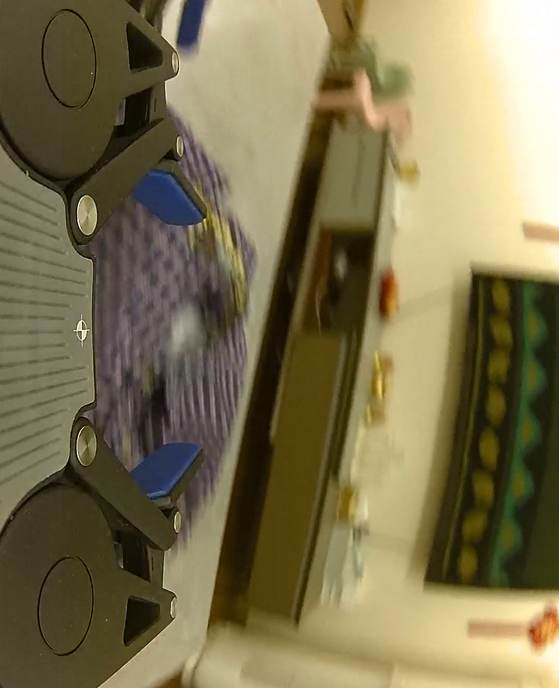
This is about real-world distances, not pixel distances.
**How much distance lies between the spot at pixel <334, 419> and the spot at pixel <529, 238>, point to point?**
1.31 m

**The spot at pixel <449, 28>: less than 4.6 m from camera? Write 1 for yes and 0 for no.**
1

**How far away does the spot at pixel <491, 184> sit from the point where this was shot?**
1.72 m

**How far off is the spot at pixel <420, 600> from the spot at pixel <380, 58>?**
3.26 m

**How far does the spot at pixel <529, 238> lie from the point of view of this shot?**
1.59 m

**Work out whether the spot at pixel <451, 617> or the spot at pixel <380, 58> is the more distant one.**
the spot at pixel <380, 58>

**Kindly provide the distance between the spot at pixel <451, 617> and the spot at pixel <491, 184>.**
2.11 m

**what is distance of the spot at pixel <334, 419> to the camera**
1.40 m

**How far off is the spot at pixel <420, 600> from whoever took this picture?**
1.37 m

